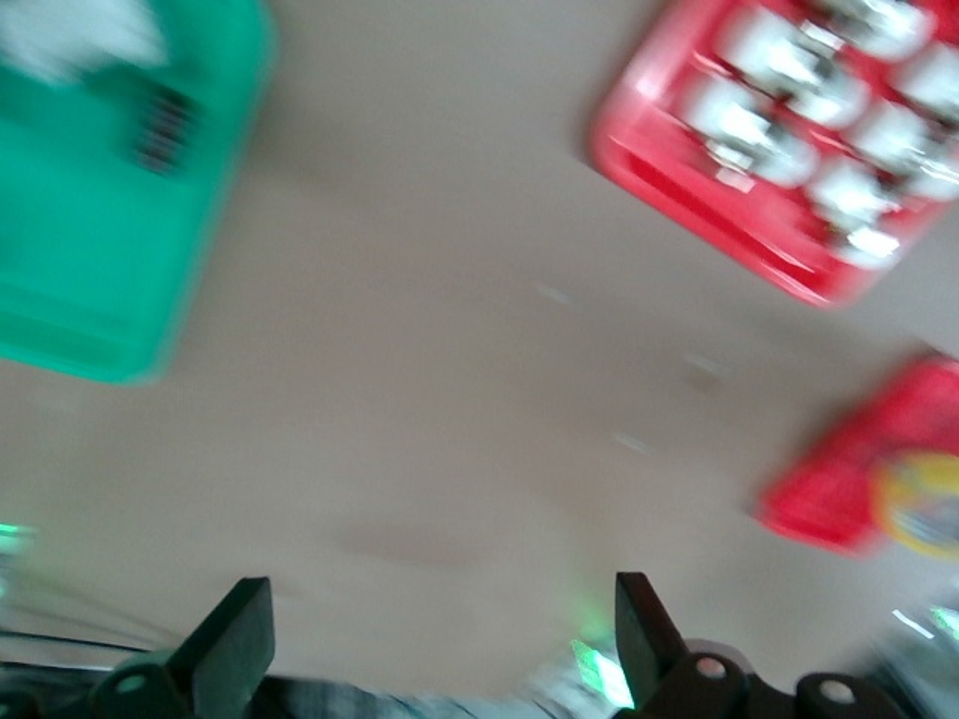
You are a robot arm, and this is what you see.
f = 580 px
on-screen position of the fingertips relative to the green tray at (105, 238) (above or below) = below
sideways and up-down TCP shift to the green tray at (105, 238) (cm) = 28 left, 13 up
